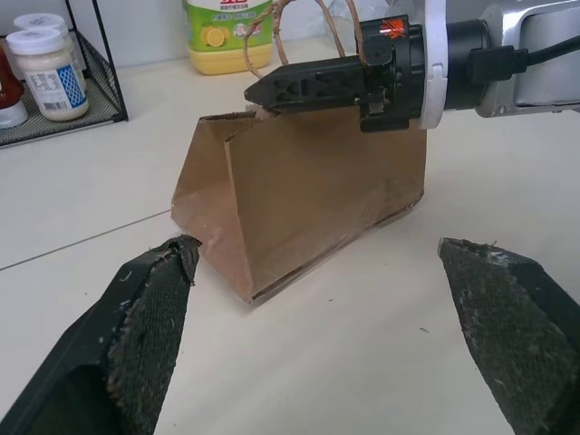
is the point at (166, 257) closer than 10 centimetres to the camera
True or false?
True
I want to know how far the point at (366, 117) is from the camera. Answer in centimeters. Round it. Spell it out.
Twenty centimetres
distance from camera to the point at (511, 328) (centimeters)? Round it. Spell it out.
Seven centimetres
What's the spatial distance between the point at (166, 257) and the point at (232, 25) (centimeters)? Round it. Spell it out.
Fifty-five centimetres
